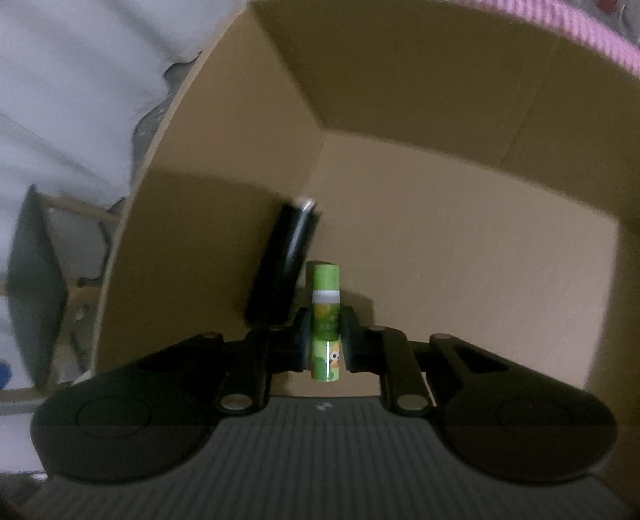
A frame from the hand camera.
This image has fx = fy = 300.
From the viewpoint of this photo, the cardboard box seen at (440,239) is 17 cm away.
The depth at the small green tube seen at (326,324) is 13 cm.
The camera sees the spot at pixel (332,87) at a depth of 14 cm.
When the spot at pixel (210,21) and the spot at pixel (464,211) are compared by distance to the camera, the closer is the spot at pixel (464,211).
